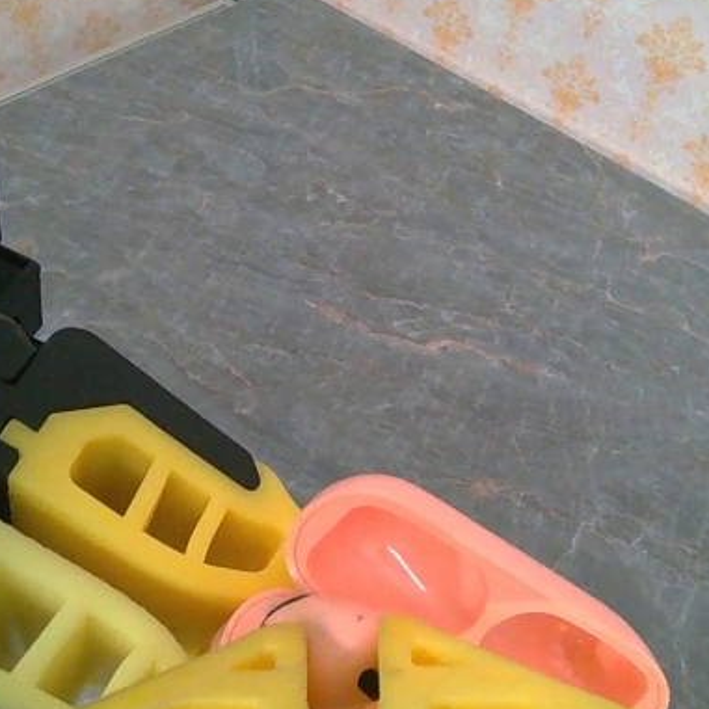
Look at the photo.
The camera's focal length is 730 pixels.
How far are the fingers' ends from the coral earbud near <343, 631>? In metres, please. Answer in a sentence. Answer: Measured from the fingertips, the coral earbud near <343, 631> is 0.003 metres away.
